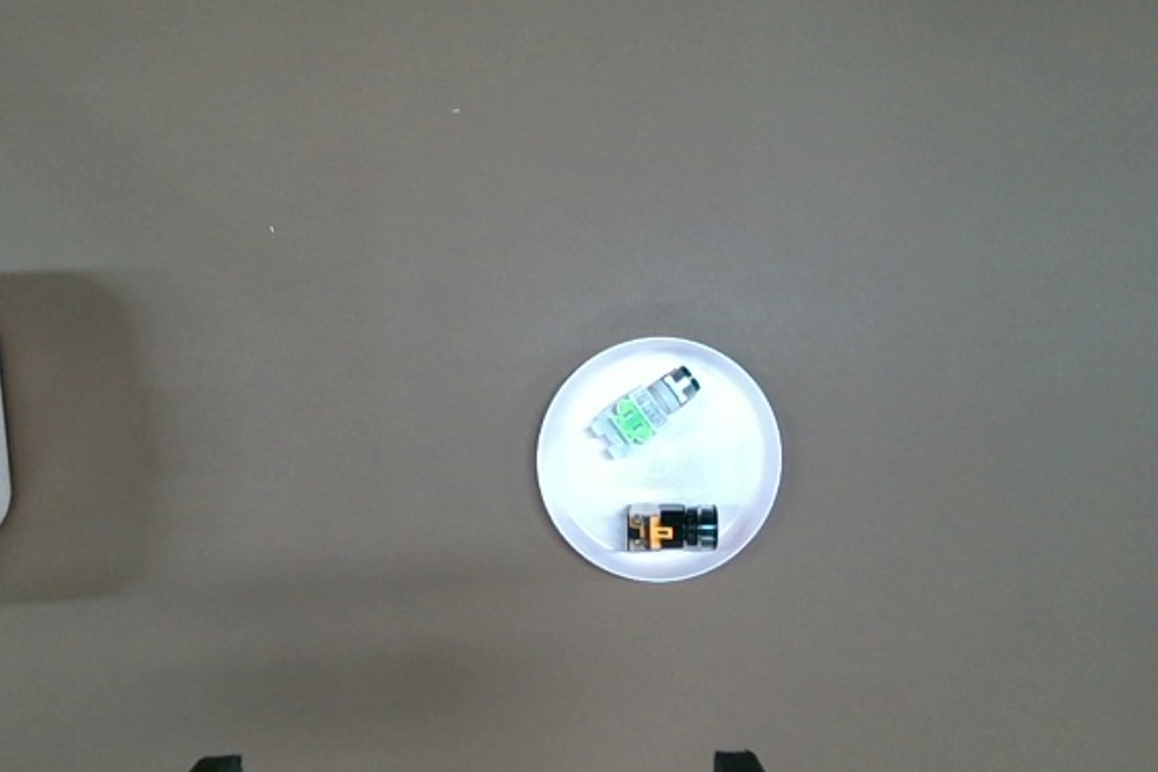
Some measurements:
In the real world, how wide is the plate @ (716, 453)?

~18.5 centimeters

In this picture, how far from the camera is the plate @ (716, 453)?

~61.4 centimeters

